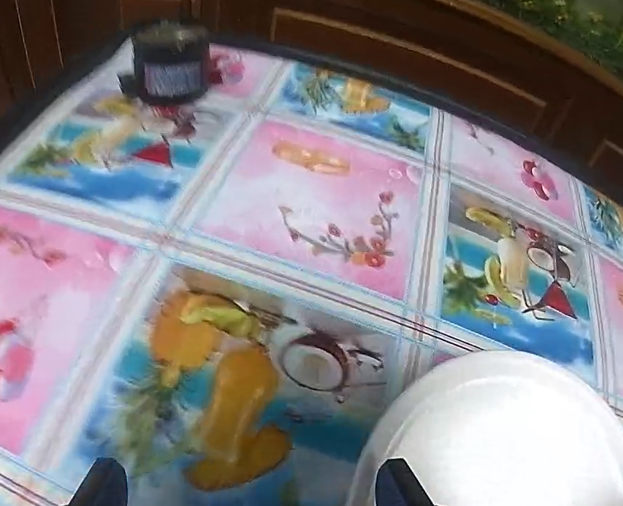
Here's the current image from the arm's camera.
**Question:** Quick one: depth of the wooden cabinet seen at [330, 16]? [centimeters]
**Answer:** 93.9 centimeters.

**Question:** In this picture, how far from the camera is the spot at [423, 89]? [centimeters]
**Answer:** 40.0 centimeters.

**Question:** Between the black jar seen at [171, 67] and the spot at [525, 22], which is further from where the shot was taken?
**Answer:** The spot at [525, 22].

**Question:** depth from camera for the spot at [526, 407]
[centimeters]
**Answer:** 16.8 centimeters.

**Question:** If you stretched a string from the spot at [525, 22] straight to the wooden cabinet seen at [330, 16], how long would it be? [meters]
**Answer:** 0.448 meters.

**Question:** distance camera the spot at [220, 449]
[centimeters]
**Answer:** 17.1 centimeters.

